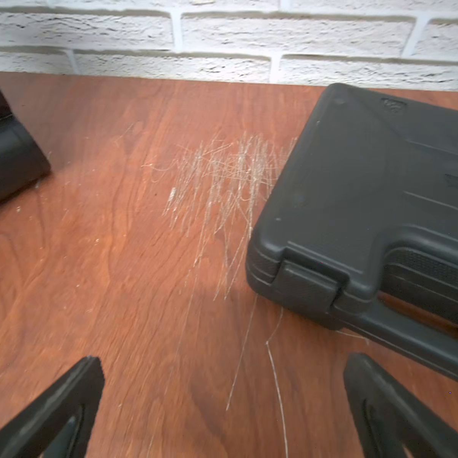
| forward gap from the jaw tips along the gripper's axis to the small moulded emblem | 0.162 m |
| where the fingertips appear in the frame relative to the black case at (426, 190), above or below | below |
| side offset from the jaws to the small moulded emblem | 0.131 m to the right |
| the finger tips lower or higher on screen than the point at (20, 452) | higher |
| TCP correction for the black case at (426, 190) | 0.120 m to the right, 0.036 m up |
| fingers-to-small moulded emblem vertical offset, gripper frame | 0.077 m up |
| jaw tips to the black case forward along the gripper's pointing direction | 0.087 m |
